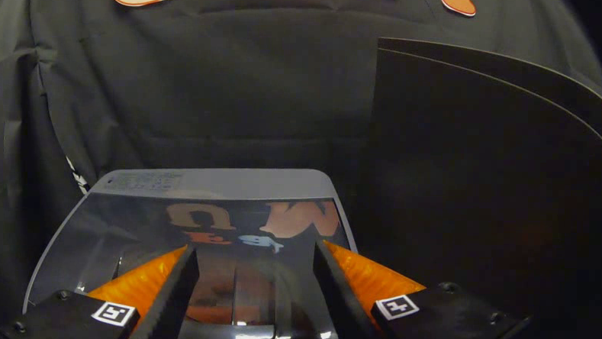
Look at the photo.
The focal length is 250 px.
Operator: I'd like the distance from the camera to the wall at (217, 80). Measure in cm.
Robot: 57.8 cm, roughly.
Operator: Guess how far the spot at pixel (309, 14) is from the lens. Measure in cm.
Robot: Roughly 49.7 cm from the viewpoint.
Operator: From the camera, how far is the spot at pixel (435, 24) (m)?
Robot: It's roughly 0.524 m from the lens.
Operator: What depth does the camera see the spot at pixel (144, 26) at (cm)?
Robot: Estimated at 46.1 cm.
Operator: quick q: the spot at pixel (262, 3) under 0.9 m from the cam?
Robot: Yes
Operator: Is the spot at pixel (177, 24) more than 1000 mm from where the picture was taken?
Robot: No
